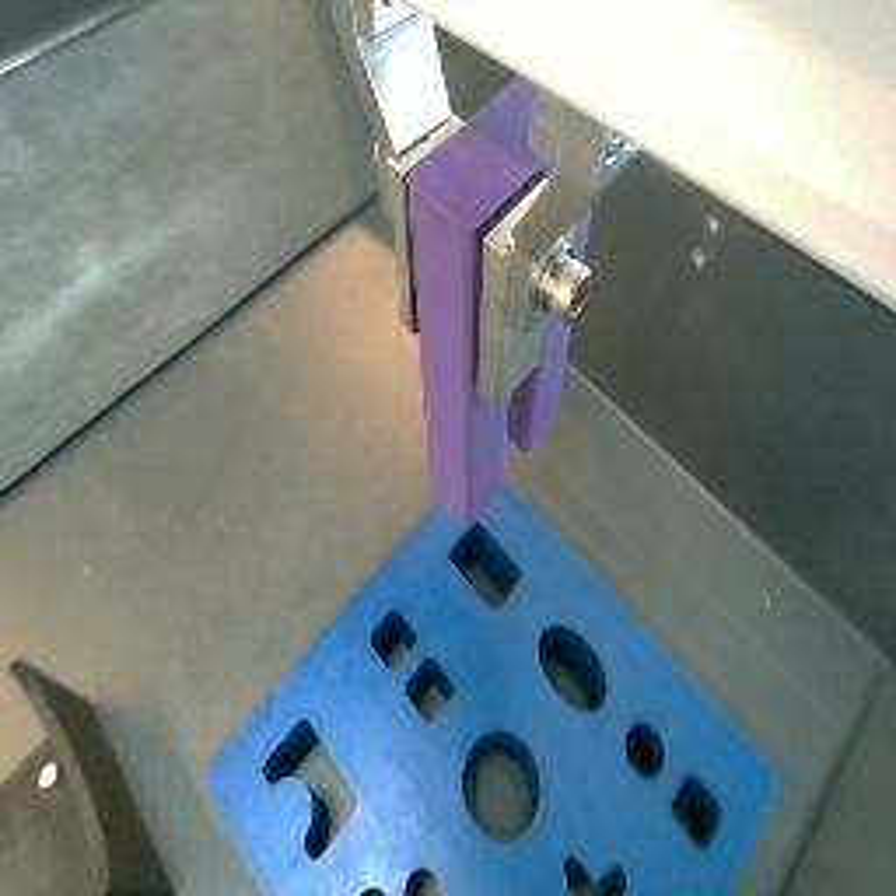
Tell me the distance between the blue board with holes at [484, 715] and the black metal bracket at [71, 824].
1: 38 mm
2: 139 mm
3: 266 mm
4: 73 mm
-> 3: 266 mm
